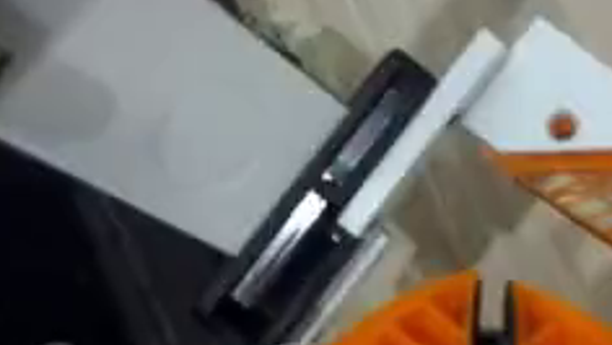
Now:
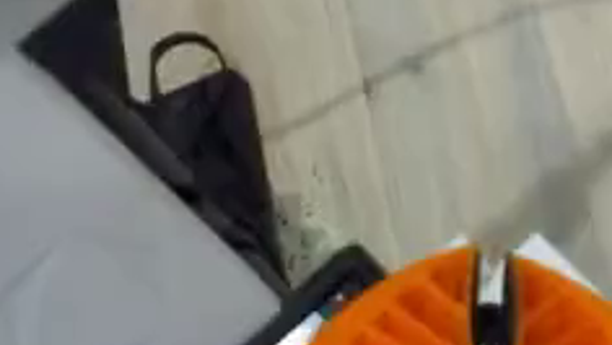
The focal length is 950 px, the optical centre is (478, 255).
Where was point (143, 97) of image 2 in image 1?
out of view
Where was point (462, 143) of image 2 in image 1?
out of view
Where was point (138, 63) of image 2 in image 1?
out of view
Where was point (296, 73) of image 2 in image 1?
out of view
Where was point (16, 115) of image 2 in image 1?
out of view
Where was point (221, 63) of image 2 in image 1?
out of view
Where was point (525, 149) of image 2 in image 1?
out of view
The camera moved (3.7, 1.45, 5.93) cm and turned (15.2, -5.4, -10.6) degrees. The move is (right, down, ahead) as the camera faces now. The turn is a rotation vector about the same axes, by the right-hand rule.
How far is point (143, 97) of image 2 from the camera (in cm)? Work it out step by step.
Match in image 1: out of view, so can't triangulate
Depth ≈ 50.0 cm
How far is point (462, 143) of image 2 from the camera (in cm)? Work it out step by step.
Match in image 1: out of view, so can't triangulate
Depth ≈ 43.7 cm
